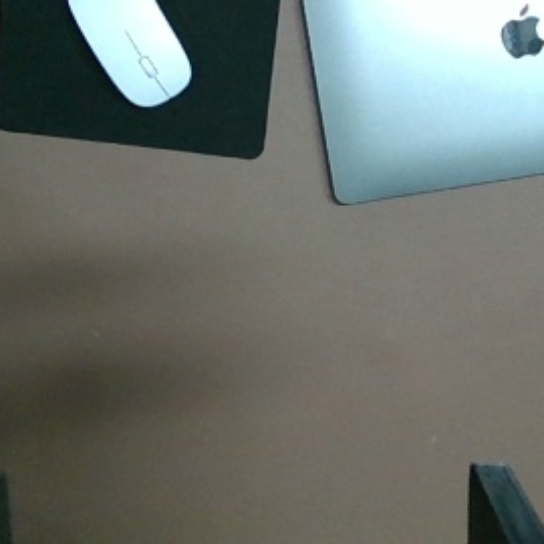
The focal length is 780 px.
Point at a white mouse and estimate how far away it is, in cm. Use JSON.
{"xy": [131, 39], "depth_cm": 56.2}
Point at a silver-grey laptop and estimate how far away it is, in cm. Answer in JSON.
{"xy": [534, 25], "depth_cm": 56.7}
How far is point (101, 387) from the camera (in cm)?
62.0
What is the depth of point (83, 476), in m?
0.631
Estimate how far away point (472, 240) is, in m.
0.597
